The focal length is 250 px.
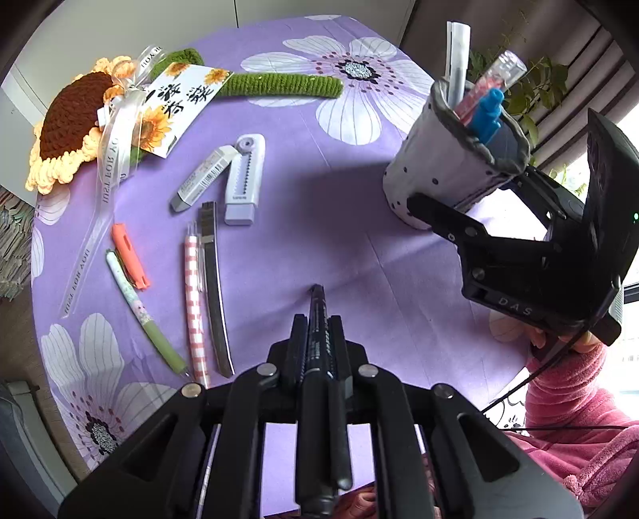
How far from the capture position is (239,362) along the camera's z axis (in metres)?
0.149

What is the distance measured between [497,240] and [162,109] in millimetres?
284

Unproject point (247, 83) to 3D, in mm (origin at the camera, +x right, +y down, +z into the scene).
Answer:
(-71, -170, 183)

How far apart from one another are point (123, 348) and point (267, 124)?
230 millimetres

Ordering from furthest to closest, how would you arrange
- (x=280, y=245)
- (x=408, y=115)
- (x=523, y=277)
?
(x=408, y=115)
(x=280, y=245)
(x=523, y=277)

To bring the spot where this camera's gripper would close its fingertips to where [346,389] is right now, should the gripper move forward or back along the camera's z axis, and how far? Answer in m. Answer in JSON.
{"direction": "back", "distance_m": 0.057}

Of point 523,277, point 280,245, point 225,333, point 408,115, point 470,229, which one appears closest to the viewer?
point 523,277

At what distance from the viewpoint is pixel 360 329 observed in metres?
0.162

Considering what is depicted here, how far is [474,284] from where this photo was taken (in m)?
0.104

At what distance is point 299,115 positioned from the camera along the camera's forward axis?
0.202 m

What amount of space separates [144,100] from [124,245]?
5.34 inches

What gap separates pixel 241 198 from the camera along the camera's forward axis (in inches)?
6.37

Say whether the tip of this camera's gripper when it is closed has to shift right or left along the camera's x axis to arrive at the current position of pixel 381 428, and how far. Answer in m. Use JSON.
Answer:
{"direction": "right", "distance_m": 0.017}

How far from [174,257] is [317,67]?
0.840 ft

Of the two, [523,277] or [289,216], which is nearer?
[523,277]

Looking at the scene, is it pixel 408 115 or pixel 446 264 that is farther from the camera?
pixel 408 115

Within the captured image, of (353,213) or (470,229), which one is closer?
(470,229)

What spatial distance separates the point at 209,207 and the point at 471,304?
0.720 ft

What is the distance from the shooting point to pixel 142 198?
170mm

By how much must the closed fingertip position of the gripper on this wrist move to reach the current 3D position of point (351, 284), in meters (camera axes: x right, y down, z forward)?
(0.021, -0.018, 0.038)

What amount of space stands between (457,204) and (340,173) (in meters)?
0.096

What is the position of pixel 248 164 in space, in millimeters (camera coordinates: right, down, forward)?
(-55, -73, 170)

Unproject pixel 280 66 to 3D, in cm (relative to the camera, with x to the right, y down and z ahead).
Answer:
(-4.8, -23.0, 22.0)

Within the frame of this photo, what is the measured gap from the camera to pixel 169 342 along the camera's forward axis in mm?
146

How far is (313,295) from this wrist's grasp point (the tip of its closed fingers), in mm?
28

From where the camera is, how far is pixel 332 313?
163 millimetres

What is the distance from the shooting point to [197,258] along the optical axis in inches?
6.12
